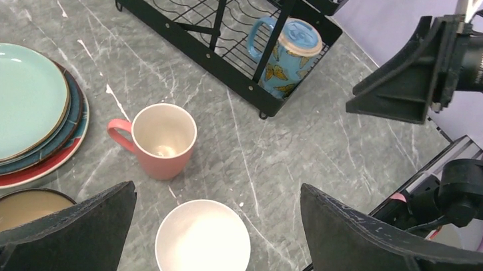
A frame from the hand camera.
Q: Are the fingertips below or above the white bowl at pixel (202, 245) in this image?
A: Above
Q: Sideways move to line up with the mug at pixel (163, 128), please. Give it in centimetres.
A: Left: 9.1 centimetres
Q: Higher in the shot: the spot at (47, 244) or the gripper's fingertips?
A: The gripper's fingertips
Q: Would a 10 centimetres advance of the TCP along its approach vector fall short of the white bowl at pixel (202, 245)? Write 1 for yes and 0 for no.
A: 0
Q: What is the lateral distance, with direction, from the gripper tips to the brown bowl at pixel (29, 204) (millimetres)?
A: Left: 226 millimetres
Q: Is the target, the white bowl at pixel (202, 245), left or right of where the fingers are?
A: Left
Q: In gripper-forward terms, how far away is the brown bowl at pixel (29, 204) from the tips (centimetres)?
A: 8.3 centimetres
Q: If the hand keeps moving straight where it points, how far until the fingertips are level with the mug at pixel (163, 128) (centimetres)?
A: 21.4 centimetres
